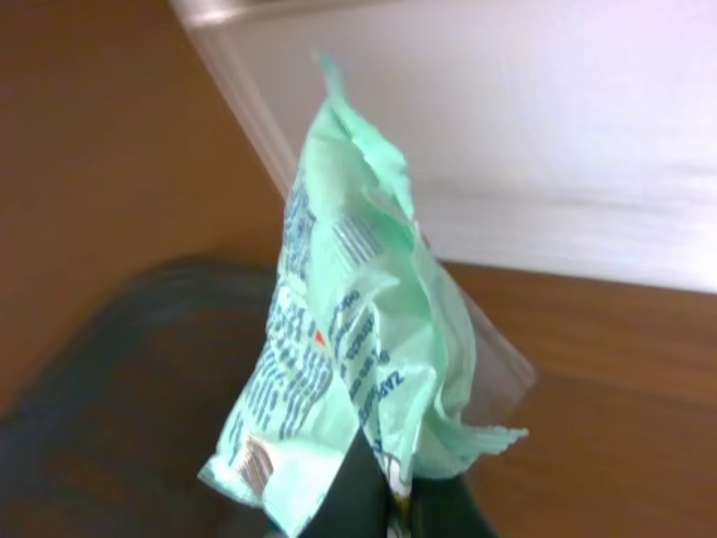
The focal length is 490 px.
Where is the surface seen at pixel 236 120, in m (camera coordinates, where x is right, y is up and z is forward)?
(-0.162, 0.201, 0.673)

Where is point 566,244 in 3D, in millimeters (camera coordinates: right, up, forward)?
(267, 32, 597)

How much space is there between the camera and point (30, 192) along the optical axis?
475mm

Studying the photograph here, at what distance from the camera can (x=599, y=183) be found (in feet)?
1.689

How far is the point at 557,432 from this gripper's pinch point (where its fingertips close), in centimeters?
46.2

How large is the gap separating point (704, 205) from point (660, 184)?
0.163 ft

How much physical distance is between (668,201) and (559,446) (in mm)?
285

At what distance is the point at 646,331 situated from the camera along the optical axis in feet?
1.755

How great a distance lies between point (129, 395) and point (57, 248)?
0.166 m

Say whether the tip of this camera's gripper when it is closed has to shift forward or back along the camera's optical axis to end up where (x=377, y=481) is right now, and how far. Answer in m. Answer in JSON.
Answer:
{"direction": "back", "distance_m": 0.023}

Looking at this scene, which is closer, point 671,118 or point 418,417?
point 418,417

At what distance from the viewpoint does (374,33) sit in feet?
1.719

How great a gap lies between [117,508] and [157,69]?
1.493ft

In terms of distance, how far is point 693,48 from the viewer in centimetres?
38.4

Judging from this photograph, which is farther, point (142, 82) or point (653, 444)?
point (142, 82)

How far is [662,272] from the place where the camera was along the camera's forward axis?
1.825 feet

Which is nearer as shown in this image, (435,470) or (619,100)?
(435,470)

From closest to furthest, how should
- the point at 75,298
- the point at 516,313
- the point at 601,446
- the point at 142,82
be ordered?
1. the point at 601,446
2. the point at 75,298
3. the point at 142,82
4. the point at 516,313

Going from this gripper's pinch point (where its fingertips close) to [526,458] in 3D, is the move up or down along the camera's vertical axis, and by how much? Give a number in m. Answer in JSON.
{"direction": "down", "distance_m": 0.160}

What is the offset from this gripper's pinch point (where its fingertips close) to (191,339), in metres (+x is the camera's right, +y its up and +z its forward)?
(-0.160, -0.031, 0.367)

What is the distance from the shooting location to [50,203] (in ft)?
1.594

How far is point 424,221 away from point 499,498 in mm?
374

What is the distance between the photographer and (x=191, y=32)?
0.613m

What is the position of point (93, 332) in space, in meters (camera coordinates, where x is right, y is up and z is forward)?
(-0.235, -0.057, 0.454)

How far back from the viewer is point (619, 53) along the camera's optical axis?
41.6cm

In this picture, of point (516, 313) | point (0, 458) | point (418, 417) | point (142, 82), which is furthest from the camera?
point (516, 313)

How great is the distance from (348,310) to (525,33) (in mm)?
456
